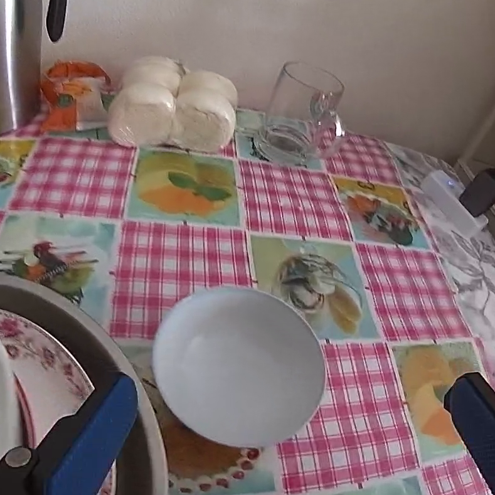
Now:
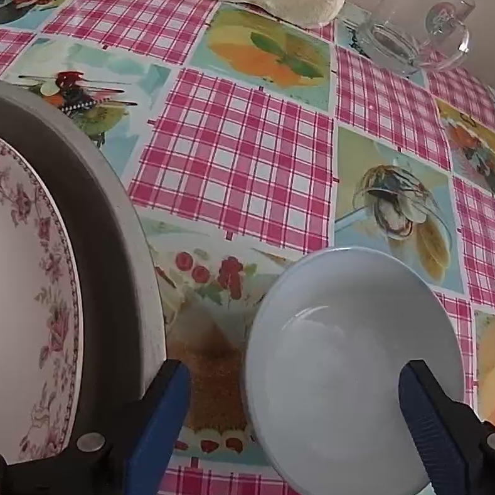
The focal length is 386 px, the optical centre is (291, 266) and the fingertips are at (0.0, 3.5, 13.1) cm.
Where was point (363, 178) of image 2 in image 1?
[277, 273]
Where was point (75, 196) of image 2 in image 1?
[79, 345]
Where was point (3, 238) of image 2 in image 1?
[41, 379]
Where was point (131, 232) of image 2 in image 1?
[120, 360]
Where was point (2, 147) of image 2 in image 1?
[24, 322]
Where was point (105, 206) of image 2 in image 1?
[100, 347]
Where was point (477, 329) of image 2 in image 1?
[397, 360]
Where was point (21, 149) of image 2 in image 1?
[35, 320]
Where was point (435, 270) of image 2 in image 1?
[349, 326]
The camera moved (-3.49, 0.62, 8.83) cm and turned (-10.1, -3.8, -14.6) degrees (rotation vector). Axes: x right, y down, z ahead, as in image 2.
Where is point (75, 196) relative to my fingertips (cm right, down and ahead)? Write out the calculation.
Same point in image 1: (79, 345)
Lens distortion: too large to triangulate
Estimated depth ≈ 12.6 cm
Right of the camera ≈ -8.0 cm
Down from the camera ≈ -2.6 cm
Offset = (right, down, depth) − fingertips = (-8.0, -2.6, 12.6) − (0.0, 3.5, 13.1) = (-8.0, -6.1, -0.5) cm
If I closed now, would that point be between the fingertips? no
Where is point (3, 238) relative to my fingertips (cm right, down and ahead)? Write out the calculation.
Same point in image 1: (41, 379)
Lens distortion: too large to triangulate
Estimated depth ≈ 12.4 cm
Right of the camera ≈ -11.7 cm
Down from the camera ≈ -1.2 cm
Offset = (right, down, depth) − fingertips = (-11.7, -1.2, 12.4) − (0.0, 3.5, 13.1) = (-11.7, -4.7, -0.7) cm
If I closed now, would that point be between the fingertips? no
